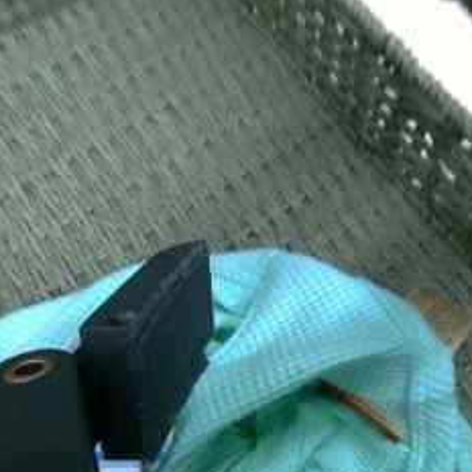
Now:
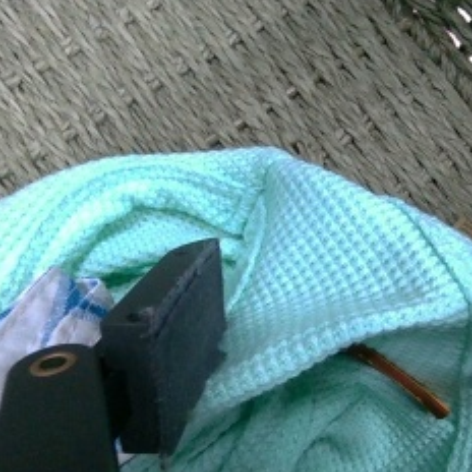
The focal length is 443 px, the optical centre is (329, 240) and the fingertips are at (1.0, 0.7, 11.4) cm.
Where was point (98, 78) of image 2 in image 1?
[148, 203]
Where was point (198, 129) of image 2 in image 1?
[218, 236]
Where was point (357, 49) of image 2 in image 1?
[332, 176]
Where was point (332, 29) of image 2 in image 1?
[314, 162]
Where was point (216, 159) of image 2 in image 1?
[231, 257]
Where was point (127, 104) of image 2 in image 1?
[167, 221]
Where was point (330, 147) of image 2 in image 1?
[314, 246]
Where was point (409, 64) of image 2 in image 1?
[371, 184]
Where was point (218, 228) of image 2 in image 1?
[229, 310]
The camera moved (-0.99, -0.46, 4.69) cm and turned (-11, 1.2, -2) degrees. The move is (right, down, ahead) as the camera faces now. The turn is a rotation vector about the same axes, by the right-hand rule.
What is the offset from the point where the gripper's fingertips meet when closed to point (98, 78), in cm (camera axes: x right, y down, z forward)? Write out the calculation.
Same point in image 1: (148, 203)
Lens distortion: small
With the camera's turn undone = (148, 203) rotated by (11, -1.2, 2) degrees = (133, 107)
Parallax in x = 133 - 98 = 35 px
Pixels from centre = 133 - 329 = -196 px
Depth = (focal length * move right - pixels from centre * move ahead) / parallax = (443 * (-0.99) - (-196) * 4.69) / 35 = (-438.57 - (-919.24)) / 35 = 480.67 / 35 = 13.7 cm
Right of the camera = (x - centre x) * depth / focal length = (98 - 329) * 13.7 / 443 = -7.1 cm
Down from the camera = (y - centre y) * depth / focal length = (78 - 240) * 13.7 / 443 = -5.0 cm
Offset = (right, down, depth) - fingertips = (-7.1, -5.0, 13.7) - (1.0, 0.7, 11.4) = (-8.1, -5.7, 2.3) cm
Is that point where the fingertips would close? no
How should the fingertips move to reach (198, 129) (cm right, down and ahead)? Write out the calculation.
Same point in image 1: (218, 236)
Lens distortion: small, but the parallax is too slight for a reliable depth
Depth ≈ 13.7 cm
Right of the camera = (x - centre x) * depth / focal length = (198 - 329) * 13.7 / 443 = -4.1 cm
Down from the camera = (y - centre y) * depth / focal length = (129 - 240) * 13.7 / 443 = -3.4 cm
Offset = (right, down, depth) - fingertips = (-4.1, -3.4, 13.7) - (1.0, 0.7, 11.4) = (-5.1, -4.1, 2.3) cm
Is that point where the fingertips would close? no
